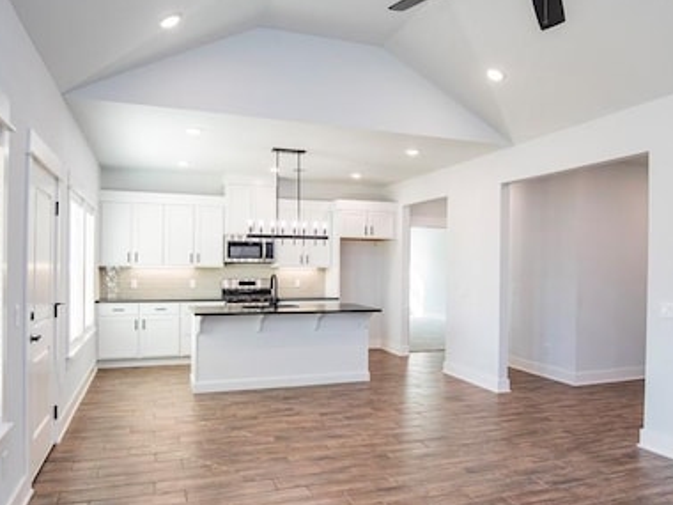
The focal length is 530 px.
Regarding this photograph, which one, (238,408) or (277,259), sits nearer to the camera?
(238,408)

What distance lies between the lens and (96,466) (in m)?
3.67

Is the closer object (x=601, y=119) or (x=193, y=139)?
(x=601, y=119)

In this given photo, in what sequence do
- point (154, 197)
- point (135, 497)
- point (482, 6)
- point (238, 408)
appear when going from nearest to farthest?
1. point (135, 497)
2. point (482, 6)
3. point (238, 408)
4. point (154, 197)

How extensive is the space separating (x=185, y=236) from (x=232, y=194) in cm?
93

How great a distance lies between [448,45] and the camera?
469 centimetres

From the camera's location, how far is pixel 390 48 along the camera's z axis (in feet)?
16.9

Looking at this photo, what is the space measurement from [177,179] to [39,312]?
479cm

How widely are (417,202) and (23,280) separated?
19.9 feet

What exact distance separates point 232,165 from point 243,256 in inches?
53.9

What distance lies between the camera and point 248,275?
8.36 metres

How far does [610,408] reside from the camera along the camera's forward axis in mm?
5329

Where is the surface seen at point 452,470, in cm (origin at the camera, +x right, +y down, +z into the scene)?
(82, 154, 367)

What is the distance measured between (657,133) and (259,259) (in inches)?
209

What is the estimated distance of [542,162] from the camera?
17.9 feet

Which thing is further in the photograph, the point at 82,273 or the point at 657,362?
the point at 82,273

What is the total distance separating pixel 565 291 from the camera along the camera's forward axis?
6654 mm

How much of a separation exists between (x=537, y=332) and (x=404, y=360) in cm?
198

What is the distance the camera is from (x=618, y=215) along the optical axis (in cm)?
671

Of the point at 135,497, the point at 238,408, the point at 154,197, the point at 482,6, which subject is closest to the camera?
the point at 135,497

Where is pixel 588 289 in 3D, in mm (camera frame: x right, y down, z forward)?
(3136, 470, 6547)

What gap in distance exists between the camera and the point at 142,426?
4.61 metres

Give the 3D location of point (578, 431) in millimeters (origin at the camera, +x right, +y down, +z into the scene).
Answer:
(2117, 1572, 4574)
